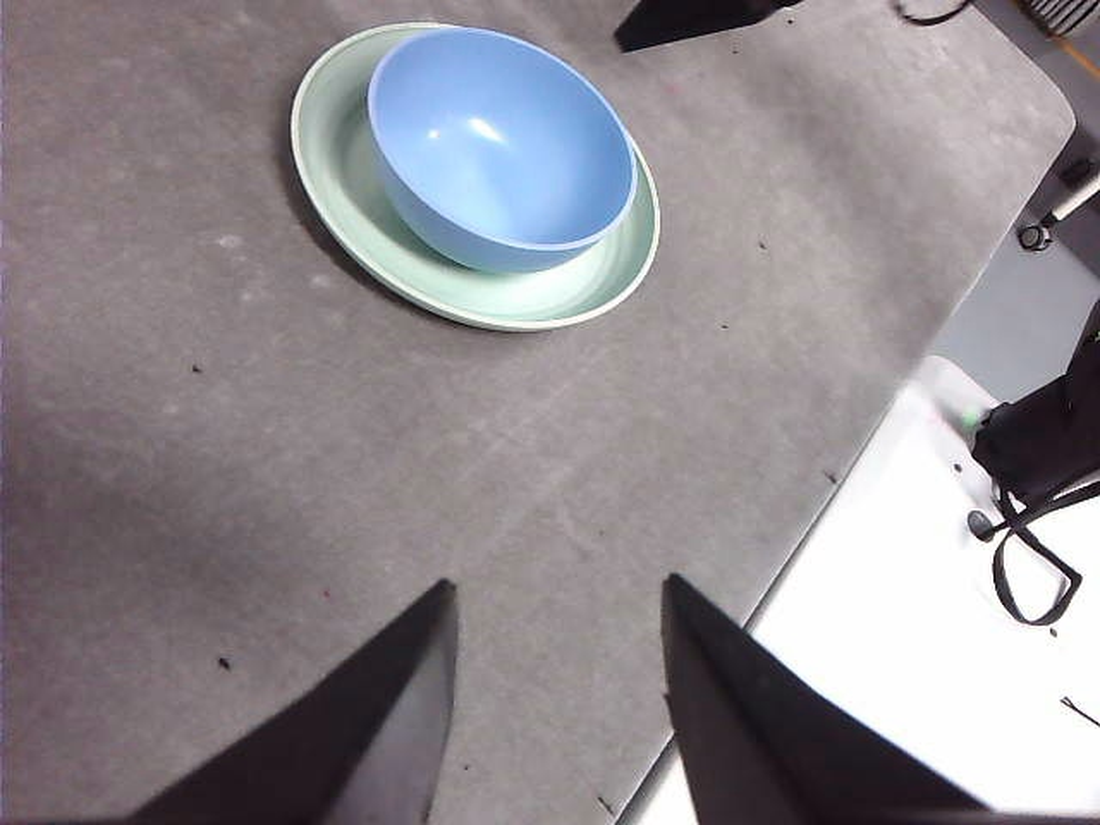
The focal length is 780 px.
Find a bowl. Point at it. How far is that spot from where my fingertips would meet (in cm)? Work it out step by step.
Where the fingertips would meet: at (569, 601), depth: about 12.3 cm
Bowl: at (506, 158), depth: about 44.8 cm
Ahead = object depth - fingertip depth = 44.8 - 12.3 = 32.5 cm
Right of the fingertips: about -3.4 cm
Down from the fingertips: about -17.6 cm
Distance = sqrt(ahead^2 + right^2 + down^2) = sqrt(32.5^2 + (-3.4)^2 + (-17.6)^2) = 37.1 cm
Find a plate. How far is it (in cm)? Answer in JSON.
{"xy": [590, 284], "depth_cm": 43.0}
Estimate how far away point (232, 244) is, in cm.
36.3
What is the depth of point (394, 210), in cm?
40.4
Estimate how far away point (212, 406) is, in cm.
32.6
